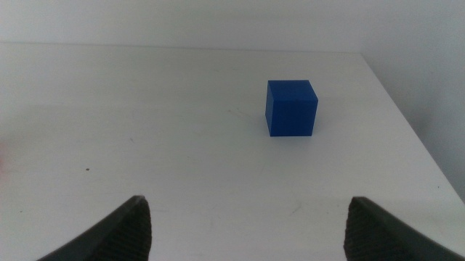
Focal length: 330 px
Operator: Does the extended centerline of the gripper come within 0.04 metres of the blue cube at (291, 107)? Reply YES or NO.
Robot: NO
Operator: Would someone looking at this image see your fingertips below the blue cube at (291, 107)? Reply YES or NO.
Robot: YES.
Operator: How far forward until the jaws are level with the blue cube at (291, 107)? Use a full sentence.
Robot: Measured along the approach axis, the fingertips are short of the blue cube at (291, 107) by 0.263 metres.
